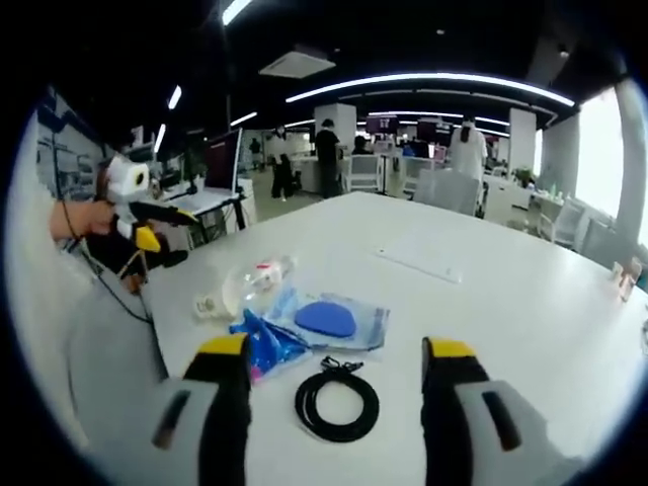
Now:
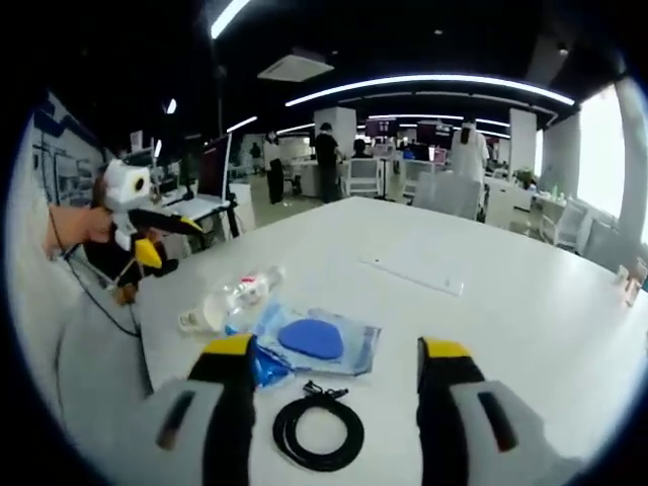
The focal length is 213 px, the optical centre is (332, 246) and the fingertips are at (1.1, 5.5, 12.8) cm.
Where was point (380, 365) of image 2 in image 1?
[390, 342]
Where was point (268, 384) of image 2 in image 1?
[287, 360]
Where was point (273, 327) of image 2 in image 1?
[289, 310]
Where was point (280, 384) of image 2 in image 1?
[298, 361]
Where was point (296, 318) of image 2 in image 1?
[309, 301]
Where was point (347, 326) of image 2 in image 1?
[359, 308]
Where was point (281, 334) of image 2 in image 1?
[298, 316]
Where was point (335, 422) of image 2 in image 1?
[352, 394]
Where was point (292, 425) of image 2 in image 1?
[312, 397]
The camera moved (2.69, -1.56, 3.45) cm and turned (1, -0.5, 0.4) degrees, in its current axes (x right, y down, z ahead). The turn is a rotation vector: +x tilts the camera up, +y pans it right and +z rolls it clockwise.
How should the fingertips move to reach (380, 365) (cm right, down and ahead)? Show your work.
Match in image 1: (390, 342)
Lens distortion: too large to triangulate
Depth ≈ 28.1 cm
Right of the camera ≈ 7.2 cm
Down from the camera ≈ 18.2 cm
Offset = (right, down, depth) - fingertips = (7.2, 18.2, 28.1) - (1.1, 5.5, 12.8) = (6.1, 12.7, 15.3) cm
If I closed now, would that point be between the fingertips? no
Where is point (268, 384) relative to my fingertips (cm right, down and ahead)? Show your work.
Match in image 1: (287, 360)
Lens distortion: too large to triangulate
Depth ≈ 23.6 cm
Right of the camera ≈ -8.7 cm
Down from the camera ≈ 18.9 cm
Offset = (right, down, depth) - fingertips = (-8.7, 18.9, 23.6) - (1.1, 5.5, 12.8) = (-9.8, 13.4, 10.8) cm
If I closed now, would that point be between the fingertips? no
